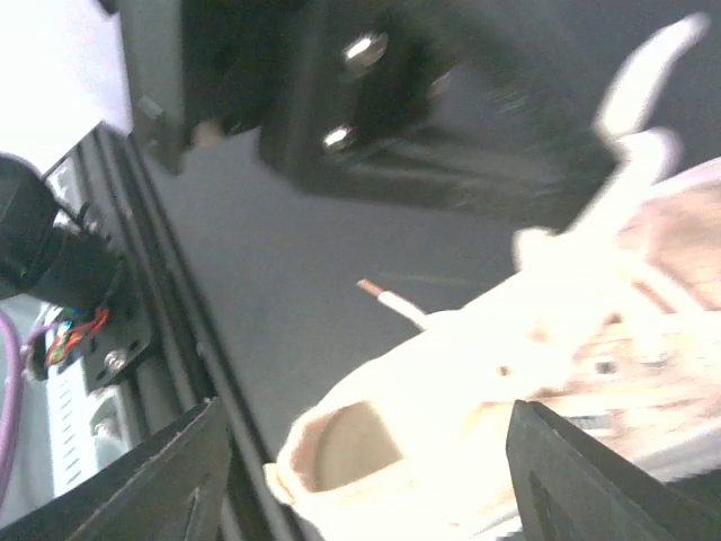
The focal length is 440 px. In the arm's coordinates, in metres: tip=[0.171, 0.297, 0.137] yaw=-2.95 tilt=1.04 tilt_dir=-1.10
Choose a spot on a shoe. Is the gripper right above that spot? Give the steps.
Shoe: pixel (599, 327)
Going straight down, the gripper lands at: (455, 463)
Error right in the picture ≈ 0.056 m
Error up in the picture ≈ 0.043 m
Picture right, in the arm's axes = (cos(yaw), sin(yaw)) = (cos(-2.95), sin(-2.95)) = (-0.982, -0.190)
Picture up, in the arm's axes = (-sin(yaw), cos(yaw)) = (0.190, -0.982)
Move = error right × picture right + error up × picture up = 0.056 × (-0.982, -0.190) + 0.043 × (0.190, -0.982) = (-0.047, -0.053) m
Goal = tip + move = (0.171, 0.297) + (-0.047, -0.053) = (0.124, 0.244) m
Distance to move = √((-0.047)² + (-0.053)²) = 0.071 m
Lined up (within 0.02 m)? 0.071 ≥ 0.02, so no
